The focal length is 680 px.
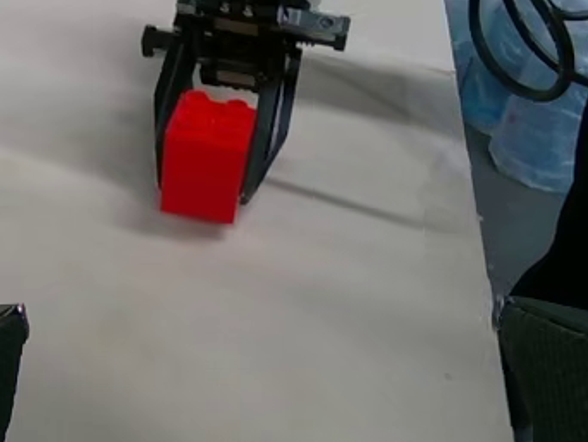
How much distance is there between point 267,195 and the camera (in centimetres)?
31.0

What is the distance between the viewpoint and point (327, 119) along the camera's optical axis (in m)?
0.38

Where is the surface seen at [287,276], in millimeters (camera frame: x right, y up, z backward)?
(-3, -22, -267)

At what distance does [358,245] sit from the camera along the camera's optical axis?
29.2 cm

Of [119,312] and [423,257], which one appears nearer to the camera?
[119,312]

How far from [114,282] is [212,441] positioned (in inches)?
3.06

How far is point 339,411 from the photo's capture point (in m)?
0.22

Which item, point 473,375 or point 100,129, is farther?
point 100,129

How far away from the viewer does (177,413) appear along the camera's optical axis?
203 mm

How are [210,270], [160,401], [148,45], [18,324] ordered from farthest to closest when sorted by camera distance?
1. [148,45]
2. [210,270]
3. [160,401]
4. [18,324]

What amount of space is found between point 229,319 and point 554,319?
16.1cm

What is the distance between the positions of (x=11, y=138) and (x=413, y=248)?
0.19 m

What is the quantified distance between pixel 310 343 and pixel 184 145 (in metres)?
0.09

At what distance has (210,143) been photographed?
260mm

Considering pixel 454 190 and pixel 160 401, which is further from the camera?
pixel 454 190

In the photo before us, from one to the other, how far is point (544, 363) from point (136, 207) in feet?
0.72

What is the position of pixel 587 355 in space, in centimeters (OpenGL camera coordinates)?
(3.5, -1.6, -8.4)

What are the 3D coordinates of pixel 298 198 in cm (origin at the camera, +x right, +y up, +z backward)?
(0.2, 1.0, -31.2)

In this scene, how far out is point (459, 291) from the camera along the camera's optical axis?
0.28 m

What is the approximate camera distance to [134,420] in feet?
0.65

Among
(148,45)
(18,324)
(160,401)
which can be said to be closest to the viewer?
(18,324)

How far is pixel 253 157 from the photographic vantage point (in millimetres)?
289

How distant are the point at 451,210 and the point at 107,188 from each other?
157mm
